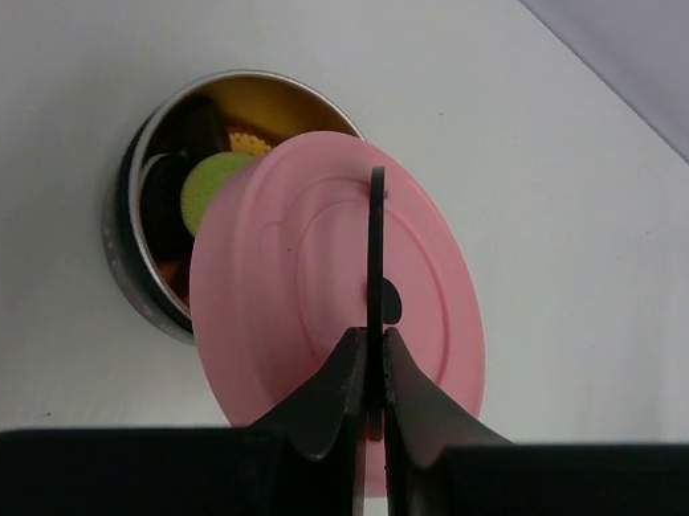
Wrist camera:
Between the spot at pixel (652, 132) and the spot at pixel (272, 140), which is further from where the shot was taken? The spot at pixel (652, 132) is further away.
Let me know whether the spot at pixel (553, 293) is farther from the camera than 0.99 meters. No.
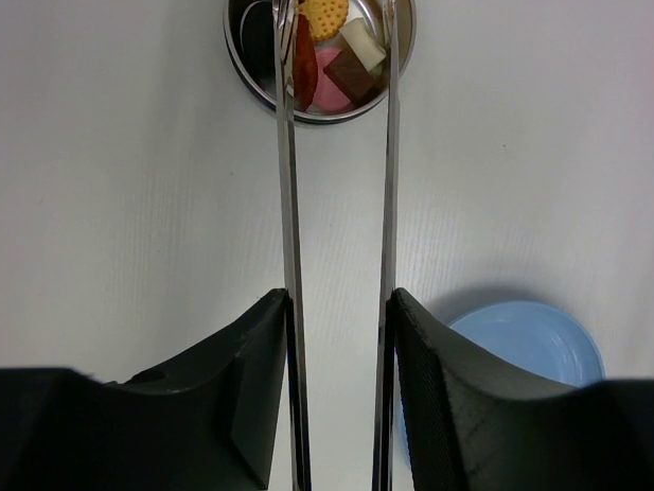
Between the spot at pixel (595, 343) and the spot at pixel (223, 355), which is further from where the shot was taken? The spot at pixel (595, 343) is further away.
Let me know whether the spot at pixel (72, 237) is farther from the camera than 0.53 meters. No.
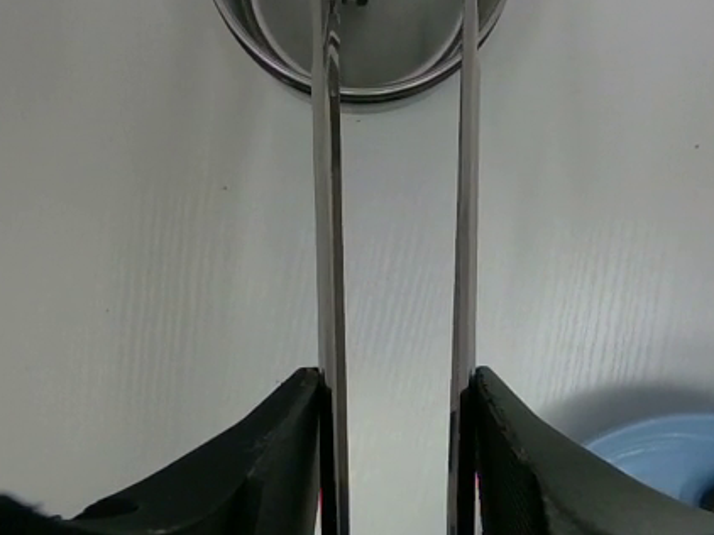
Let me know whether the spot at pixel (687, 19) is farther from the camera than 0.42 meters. No.
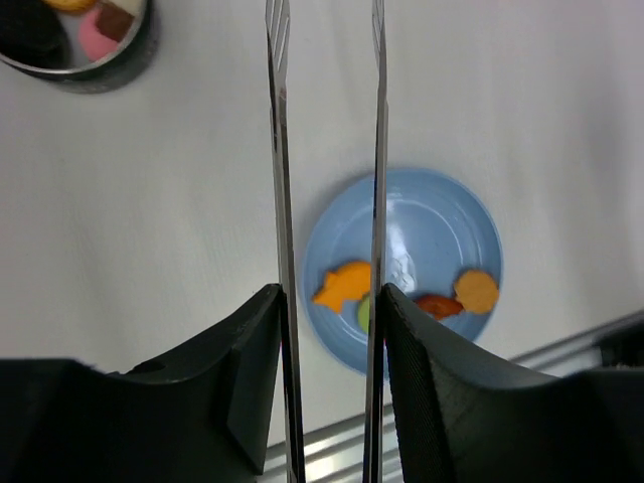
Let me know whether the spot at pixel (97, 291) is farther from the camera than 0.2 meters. Yes.
